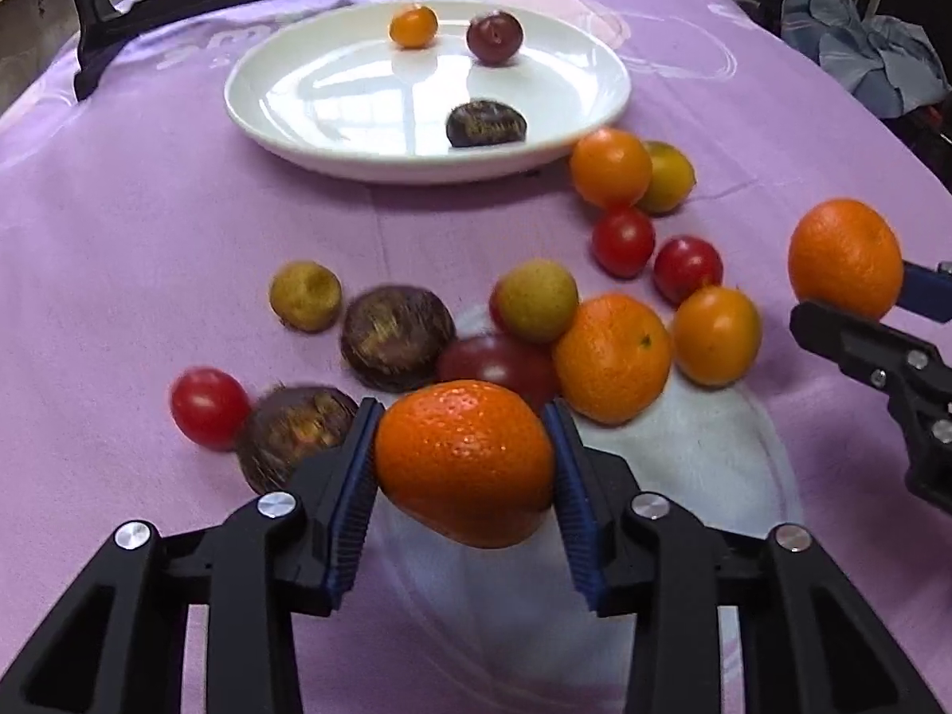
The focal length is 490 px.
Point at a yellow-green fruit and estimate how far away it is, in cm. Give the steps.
Location: (307, 295)
Edge pixels: (269, 297), (342, 297)
Apparent size = 342 − 269 = 73 px
Physical size ≈ 2.9 cm
Depth = focal length × physical size / apparent size = 490 × 2.9 / 73 = 19.5 cm
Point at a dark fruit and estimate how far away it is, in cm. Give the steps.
Location: (395, 334)
Edge pixels: (389, 391), (406, 286)
Apparent size = √((406 − 389)² + (391 − 286)²) = 106 px
Physical size ≈ 3.8 cm
Depth = focal length × physical size / apparent size = 490 × 3.8 / 106 = 17.6 cm
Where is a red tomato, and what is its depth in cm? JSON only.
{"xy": [209, 402], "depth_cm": 14.3}
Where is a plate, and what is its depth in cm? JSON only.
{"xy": [324, 93], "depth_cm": 30.1}
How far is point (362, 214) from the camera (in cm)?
23.1
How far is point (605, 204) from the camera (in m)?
0.21
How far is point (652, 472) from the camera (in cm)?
15.5
